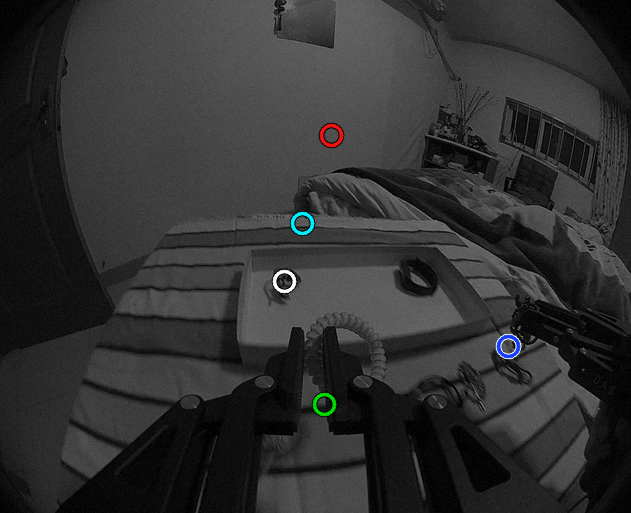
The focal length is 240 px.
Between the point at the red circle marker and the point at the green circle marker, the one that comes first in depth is the point at the green circle marker.
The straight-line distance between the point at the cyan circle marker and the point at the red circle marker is 125 cm.
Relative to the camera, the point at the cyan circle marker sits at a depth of 43 cm.
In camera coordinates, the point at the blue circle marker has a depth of 22 cm.
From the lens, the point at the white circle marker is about 30 cm away.
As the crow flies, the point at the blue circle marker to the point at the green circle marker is 24 cm.
